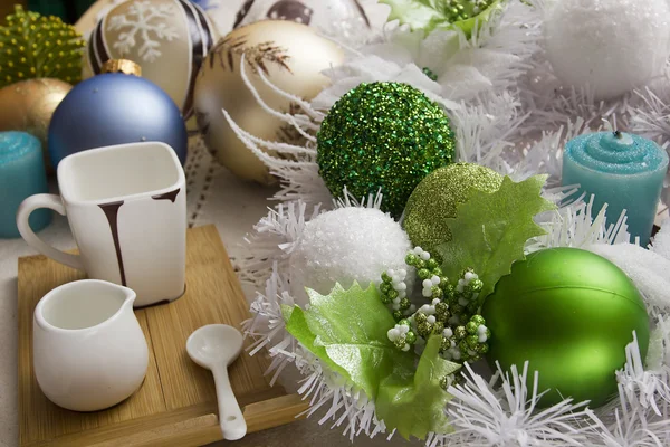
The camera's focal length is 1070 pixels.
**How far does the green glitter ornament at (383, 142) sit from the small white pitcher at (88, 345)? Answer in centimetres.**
approximately 15.7 cm

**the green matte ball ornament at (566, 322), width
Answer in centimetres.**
approximately 6.0 cm

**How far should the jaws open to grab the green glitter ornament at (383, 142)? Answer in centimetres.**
approximately 6.2 cm

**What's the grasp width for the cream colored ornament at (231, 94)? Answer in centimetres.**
approximately 8.7 cm

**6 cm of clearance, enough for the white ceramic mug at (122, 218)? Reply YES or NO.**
NO

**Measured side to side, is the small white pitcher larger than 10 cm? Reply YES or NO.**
NO

